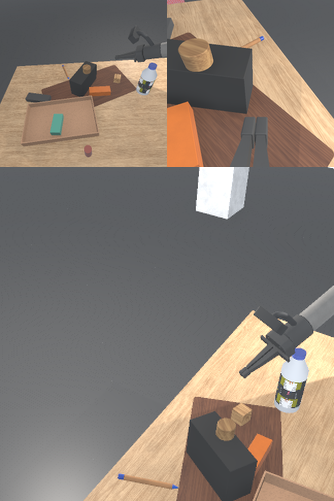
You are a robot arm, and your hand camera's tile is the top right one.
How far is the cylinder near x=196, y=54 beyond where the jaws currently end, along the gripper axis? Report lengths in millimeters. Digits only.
87
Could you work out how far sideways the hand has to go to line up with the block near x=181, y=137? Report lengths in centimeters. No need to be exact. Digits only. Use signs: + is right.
-11
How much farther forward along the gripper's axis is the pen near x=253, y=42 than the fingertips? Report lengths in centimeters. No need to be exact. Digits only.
30
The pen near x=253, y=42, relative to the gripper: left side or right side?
left
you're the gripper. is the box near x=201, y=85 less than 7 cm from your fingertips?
No
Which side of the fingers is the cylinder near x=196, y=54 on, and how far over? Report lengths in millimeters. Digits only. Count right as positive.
-77
